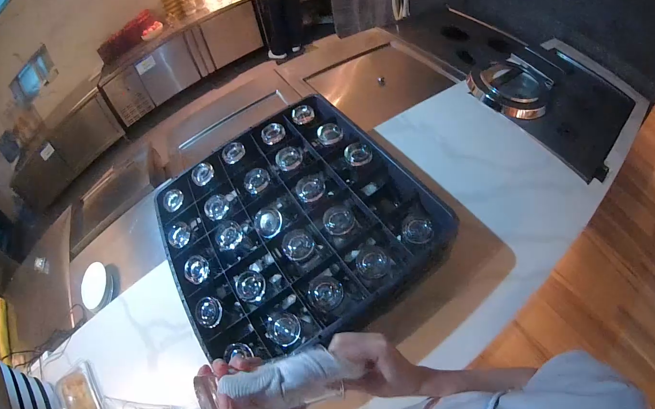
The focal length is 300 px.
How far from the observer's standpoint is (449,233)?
51.9 centimetres

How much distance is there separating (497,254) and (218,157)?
2.120ft

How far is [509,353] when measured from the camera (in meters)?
1.08

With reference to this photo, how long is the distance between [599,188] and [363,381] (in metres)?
0.81

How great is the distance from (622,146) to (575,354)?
86.4 centimetres

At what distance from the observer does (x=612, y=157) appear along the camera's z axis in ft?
1.99

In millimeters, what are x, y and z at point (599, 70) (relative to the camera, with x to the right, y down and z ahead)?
(1208, -603, 810)

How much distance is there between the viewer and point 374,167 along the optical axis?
64.6cm

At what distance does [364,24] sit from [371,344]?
278.3 cm

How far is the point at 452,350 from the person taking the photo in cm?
45.7

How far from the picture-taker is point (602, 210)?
1377 millimetres

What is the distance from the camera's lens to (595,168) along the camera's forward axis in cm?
60.4

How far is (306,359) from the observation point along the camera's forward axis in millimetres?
255

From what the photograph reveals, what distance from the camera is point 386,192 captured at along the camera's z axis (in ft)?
2.13

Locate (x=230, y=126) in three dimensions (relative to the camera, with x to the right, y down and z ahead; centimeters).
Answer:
(-40.1, -29.7, 111.9)

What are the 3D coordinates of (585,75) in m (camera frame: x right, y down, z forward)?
(1.071, -0.543, 0.809)
